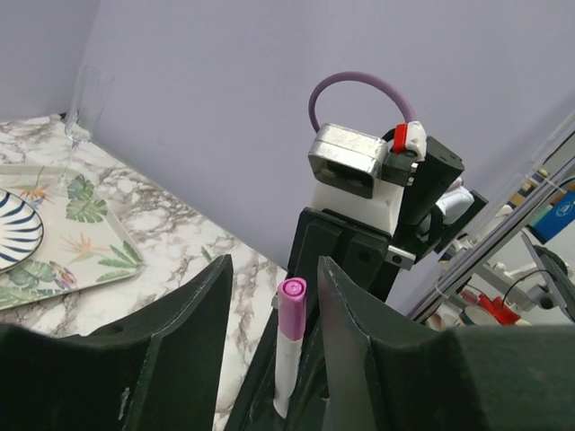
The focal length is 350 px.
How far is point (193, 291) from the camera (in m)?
0.102
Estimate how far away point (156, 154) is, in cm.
90.5
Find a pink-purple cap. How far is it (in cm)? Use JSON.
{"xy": [292, 287], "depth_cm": 15.0}
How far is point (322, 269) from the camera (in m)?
0.123
